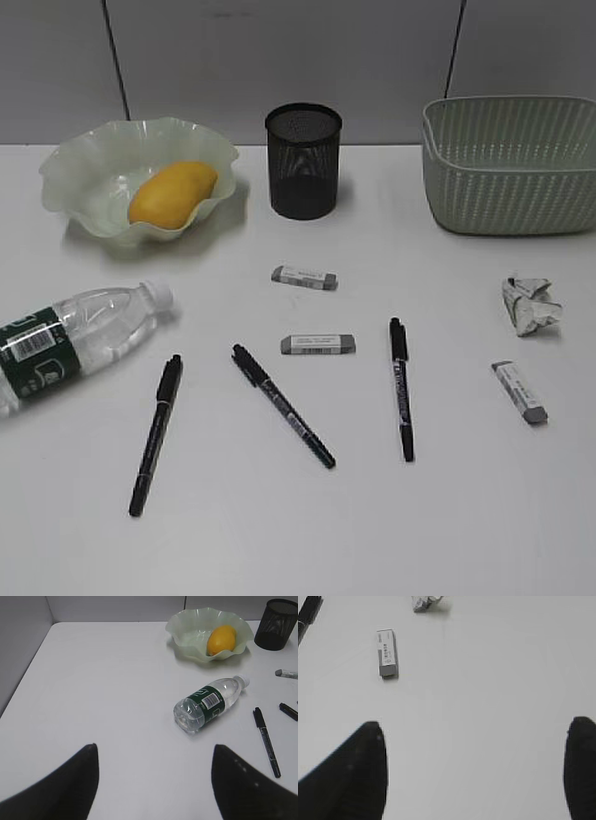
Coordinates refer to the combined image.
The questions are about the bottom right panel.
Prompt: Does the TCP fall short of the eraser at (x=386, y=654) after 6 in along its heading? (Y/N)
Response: Y

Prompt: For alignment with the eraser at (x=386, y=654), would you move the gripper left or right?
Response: Left, no doubt.

